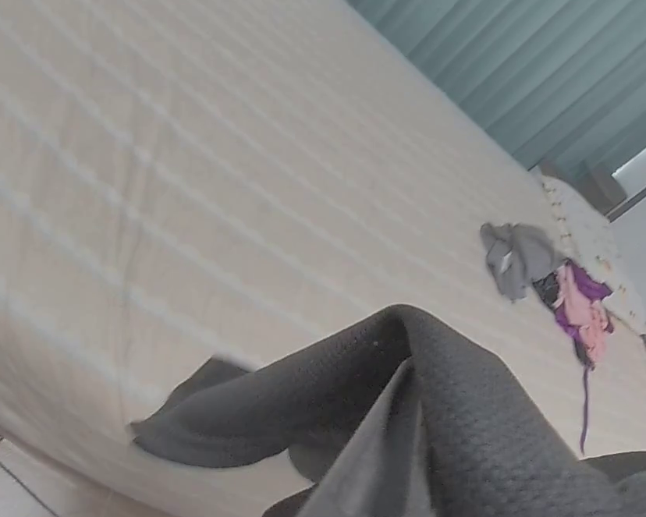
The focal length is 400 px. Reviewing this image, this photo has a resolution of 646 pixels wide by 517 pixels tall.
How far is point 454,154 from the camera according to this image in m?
1.122

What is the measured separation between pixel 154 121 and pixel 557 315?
96.8cm

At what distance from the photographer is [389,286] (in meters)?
0.640

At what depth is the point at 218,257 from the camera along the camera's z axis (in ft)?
1.606

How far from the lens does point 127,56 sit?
53.9cm

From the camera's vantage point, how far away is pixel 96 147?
45.2cm

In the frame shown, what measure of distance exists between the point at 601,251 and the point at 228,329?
131.9 cm

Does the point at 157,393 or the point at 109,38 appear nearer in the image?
the point at 157,393

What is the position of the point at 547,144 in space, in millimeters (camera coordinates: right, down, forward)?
(1154, -567, 1821)

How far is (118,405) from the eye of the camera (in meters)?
0.364

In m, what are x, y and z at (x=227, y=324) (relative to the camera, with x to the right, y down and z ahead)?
(-0.102, 0.071, 0.454)

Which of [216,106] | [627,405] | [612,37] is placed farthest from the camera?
[612,37]

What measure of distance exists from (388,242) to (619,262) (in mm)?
1167

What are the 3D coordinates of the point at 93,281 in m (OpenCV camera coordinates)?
(-0.221, 0.030, 0.390)

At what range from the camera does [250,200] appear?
564 mm

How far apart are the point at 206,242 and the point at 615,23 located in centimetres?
193.2

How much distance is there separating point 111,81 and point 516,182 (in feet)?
4.404

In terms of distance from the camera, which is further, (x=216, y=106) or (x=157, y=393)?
(x=216, y=106)

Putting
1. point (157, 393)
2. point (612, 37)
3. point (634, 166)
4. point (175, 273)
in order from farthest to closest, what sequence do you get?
point (634, 166) > point (612, 37) > point (175, 273) > point (157, 393)

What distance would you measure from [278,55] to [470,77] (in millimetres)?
1278

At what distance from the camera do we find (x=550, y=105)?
1.670m

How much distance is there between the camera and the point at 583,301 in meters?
0.911

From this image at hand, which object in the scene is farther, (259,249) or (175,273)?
(259,249)
